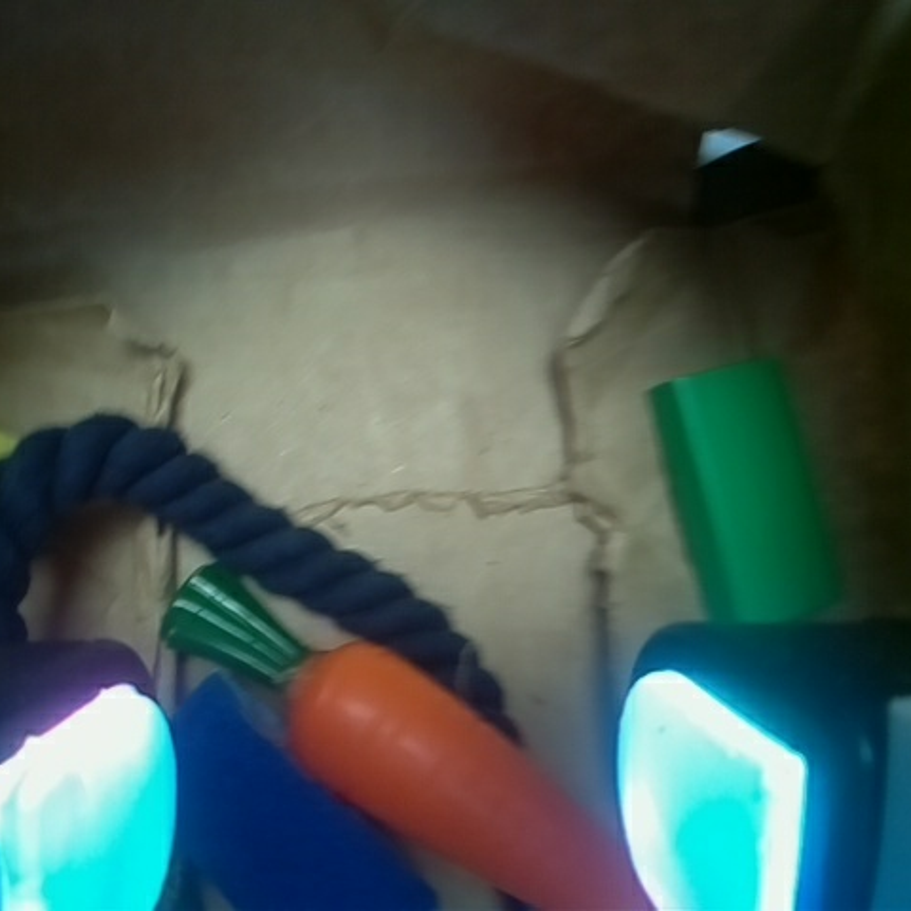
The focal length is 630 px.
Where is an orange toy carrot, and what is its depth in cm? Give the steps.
Pixel: (443, 758)
Endpoints: (369, 813), (451, 695)
Span in pixels = sqrt((451 - 369)**2 + (813 - 695)**2) = 144 px
True span ~ 2.8 cm
Depth = focal length * true span / span in pixels = 630 * 2.8 / 144 = 12.2 cm
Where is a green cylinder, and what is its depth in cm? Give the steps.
Pixel: (743, 492)
Endpoints: (678, 516), (817, 479)
Span in pixels = sqrt((817 - 678)**2 + (516 - 479)**2) = 144 px
True span ~ 3.4 cm
Depth = focal length * true span / span in pixels = 630 * 3.4 / 144 = 14.9 cm
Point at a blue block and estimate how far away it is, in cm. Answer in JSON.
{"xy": [272, 817], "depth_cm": 11.7}
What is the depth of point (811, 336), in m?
0.150
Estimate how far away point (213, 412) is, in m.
0.157
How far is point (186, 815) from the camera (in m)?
0.115
